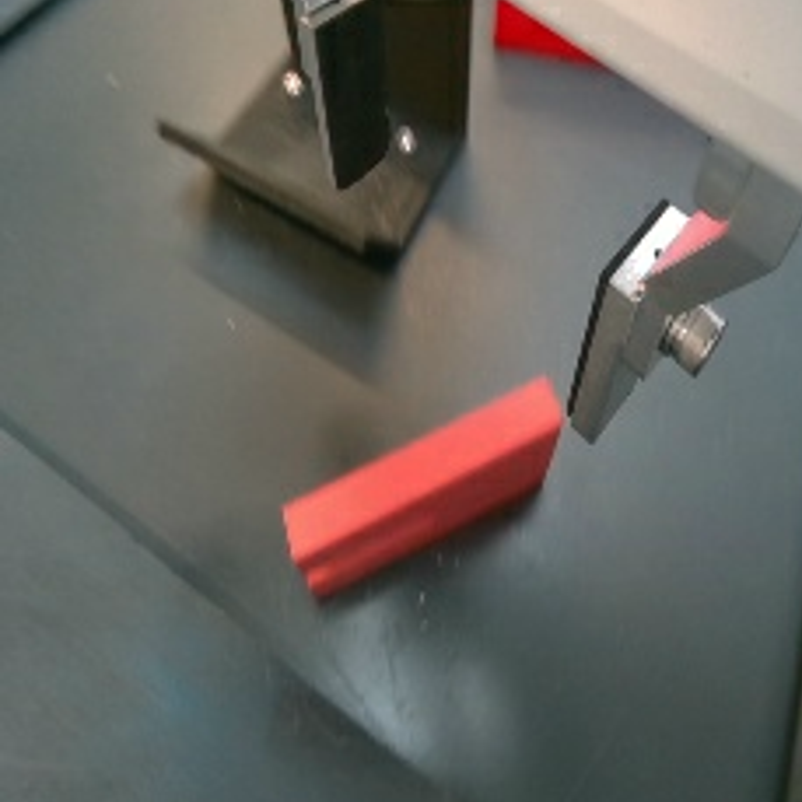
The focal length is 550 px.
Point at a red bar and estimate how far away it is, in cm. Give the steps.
Position in the image: (492, 457)
Edges: (292, 557), (558, 424)
Size in the image = √((558 - 292)² + (557 - 424)²) = 297 px
Physical size ≈ 9.8 cm
Distance = focal length × physical size / size in the image = 550 × 9.8 / 297 = 18.1 cm
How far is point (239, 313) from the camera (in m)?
0.265
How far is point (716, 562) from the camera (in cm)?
21.7
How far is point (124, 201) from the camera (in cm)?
29.4
